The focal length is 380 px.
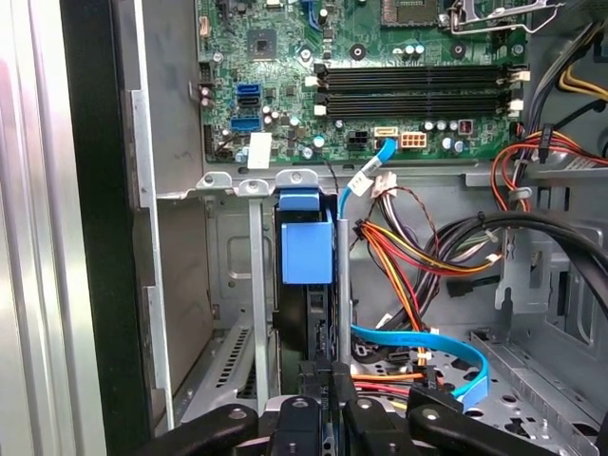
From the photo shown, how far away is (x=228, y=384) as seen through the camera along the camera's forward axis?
221 mm

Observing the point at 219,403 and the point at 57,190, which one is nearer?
the point at 219,403

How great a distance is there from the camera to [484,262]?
25.3 centimetres

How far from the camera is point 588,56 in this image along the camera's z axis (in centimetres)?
28.9

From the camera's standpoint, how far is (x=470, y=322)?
32.7cm

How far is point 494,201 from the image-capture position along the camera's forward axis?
12.07 inches

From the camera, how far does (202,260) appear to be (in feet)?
0.983

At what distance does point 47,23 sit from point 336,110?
24.6cm

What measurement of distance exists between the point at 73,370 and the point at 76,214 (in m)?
0.145

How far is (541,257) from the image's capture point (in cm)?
26.0

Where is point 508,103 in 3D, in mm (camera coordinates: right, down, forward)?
(148, -94, 269)

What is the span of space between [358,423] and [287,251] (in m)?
0.077

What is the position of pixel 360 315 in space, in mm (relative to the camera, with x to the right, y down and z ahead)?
(49, 72, 326)

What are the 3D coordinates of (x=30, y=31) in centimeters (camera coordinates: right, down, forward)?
(-22.2, -16.3, 30.2)

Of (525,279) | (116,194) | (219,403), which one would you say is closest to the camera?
(116,194)

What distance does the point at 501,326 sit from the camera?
32.5cm

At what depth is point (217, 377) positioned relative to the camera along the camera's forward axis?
230 millimetres

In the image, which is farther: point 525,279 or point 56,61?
point 56,61

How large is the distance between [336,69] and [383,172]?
0.282 feet

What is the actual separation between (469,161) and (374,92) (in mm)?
95

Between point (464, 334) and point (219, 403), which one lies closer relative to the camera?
point (219, 403)

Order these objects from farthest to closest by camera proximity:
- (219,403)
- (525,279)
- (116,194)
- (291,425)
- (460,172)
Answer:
(460,172), (525,279), (219,403), (116,194), (291,425)

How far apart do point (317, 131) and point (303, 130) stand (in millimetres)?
11
